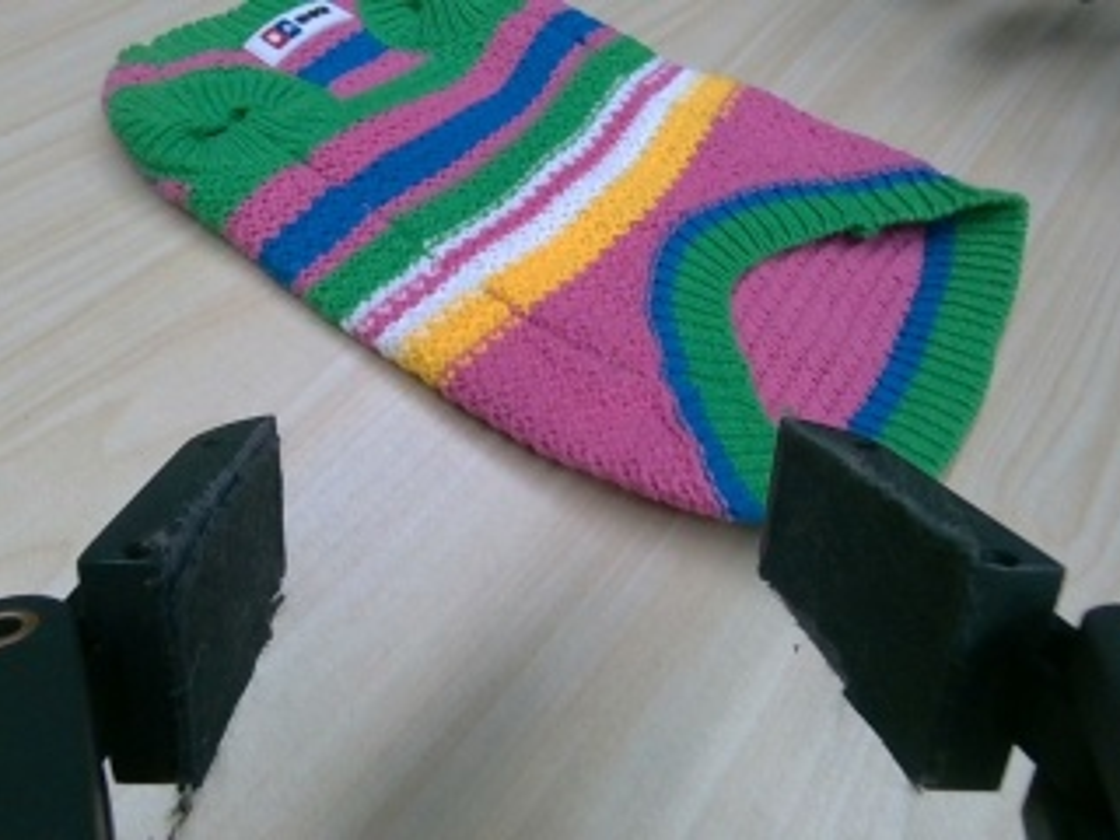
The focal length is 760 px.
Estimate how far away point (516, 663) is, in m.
0.154
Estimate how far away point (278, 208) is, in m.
0.206
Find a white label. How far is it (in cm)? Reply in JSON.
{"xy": [274, 36], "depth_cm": 25.3}
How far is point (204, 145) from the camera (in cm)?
21.4
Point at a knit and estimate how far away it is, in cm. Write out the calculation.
Pixel: (656, 267)
Endpoints: (132, 49), (975, 409)
Apparent size = sqrt((975 - 132)^2 + (409 - 49)^2) = 917 px
True size ≈ 27.2 cm
Depth = focal length * true size / apparent size = 760 * 27.2 / 917 = 22.5 cm
